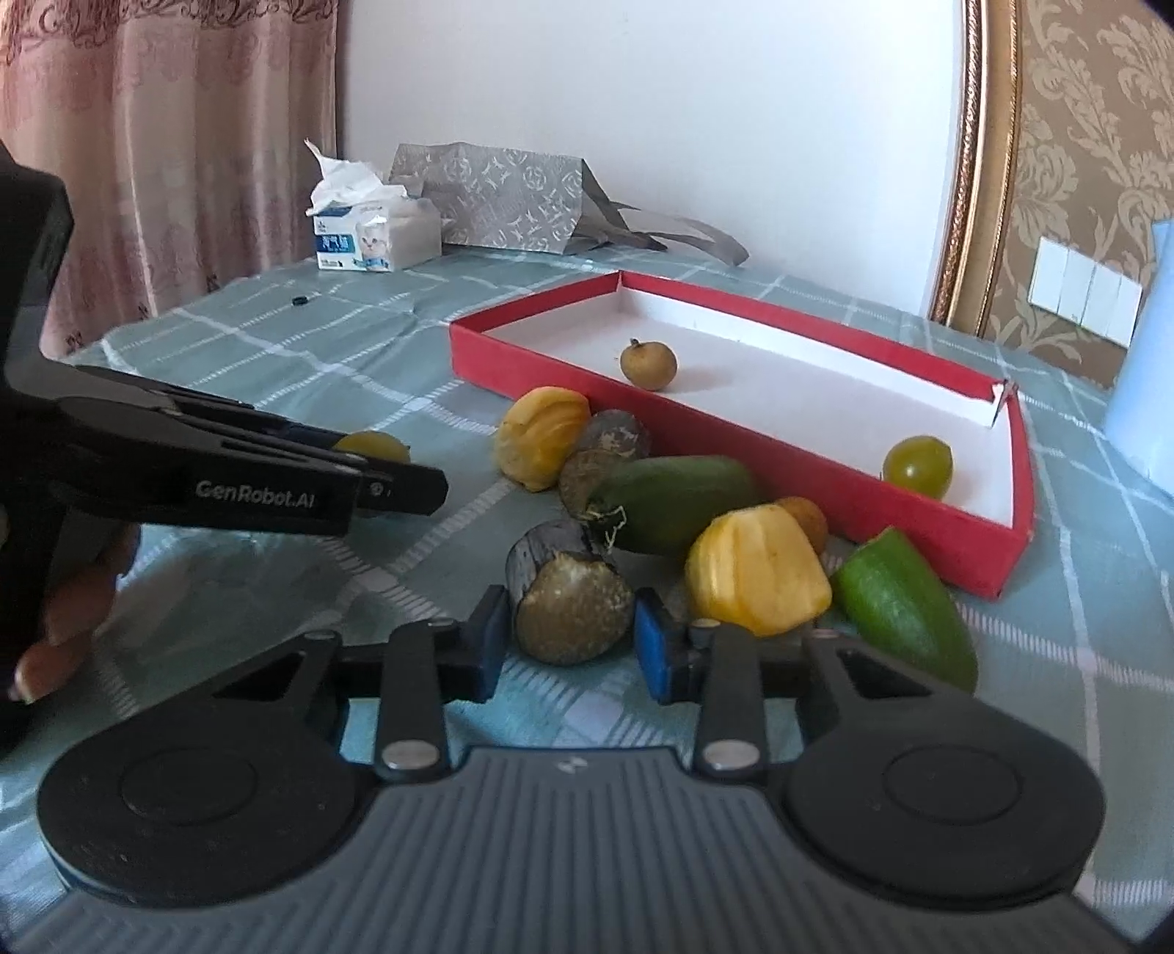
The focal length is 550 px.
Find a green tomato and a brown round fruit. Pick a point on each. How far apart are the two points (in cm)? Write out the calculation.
Green tomato: pixel (919, 465), depth ≈ 20.7 cm
Brown round fruit: pixel (646, 362), depth ≈ 29.6 cm
Gap across the image ≈ 12.6 cm
Depth gap = 29.6 - 20.7 = 8.9 cm
Distance = √(gap across the image² + depth gap²) = √(12.6² + 8.9²) = 15.4 cm
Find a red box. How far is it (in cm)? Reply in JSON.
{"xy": [789, 392], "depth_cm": 31.8}
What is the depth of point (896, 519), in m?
0.18
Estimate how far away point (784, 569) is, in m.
0.16
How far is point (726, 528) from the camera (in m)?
0.16
